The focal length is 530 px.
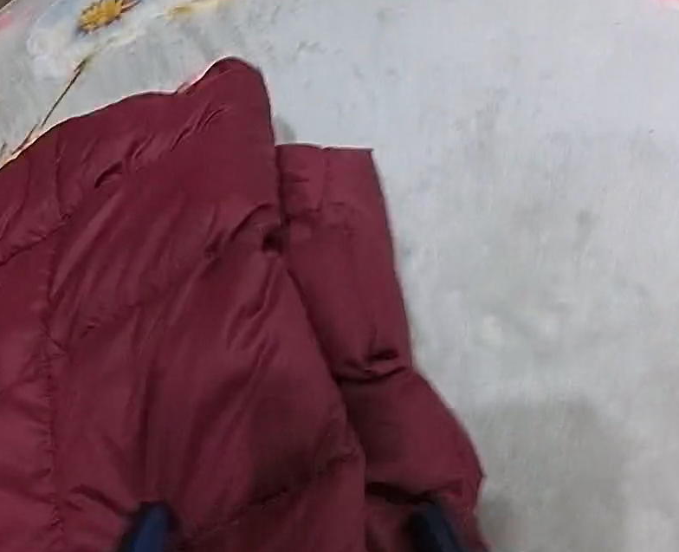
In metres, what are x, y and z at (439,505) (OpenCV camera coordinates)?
(0.022, 0.049, 0.108)

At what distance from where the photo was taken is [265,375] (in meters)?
0.128

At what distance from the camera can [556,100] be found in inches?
8.69

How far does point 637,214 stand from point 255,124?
5.77 inches

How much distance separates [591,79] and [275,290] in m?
0.186

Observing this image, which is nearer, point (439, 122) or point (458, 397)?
point (458, 397)

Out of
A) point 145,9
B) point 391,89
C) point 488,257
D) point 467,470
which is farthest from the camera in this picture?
point 145,9

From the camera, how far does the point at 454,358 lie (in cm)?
16.8

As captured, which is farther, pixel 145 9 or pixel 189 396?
pixel 145 9

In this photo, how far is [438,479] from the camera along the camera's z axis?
120 millimetres

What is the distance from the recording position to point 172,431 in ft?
0.420

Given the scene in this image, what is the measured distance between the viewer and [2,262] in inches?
7.57

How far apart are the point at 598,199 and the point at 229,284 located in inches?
5.48

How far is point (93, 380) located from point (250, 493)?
0.064 m

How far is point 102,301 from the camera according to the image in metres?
0.160

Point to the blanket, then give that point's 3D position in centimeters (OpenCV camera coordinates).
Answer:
(635,232), at (10.8, -2.0, 17.7)

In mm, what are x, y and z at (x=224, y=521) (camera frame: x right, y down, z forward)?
(-26, 56, 112)

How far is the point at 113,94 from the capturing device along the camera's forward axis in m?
0.310
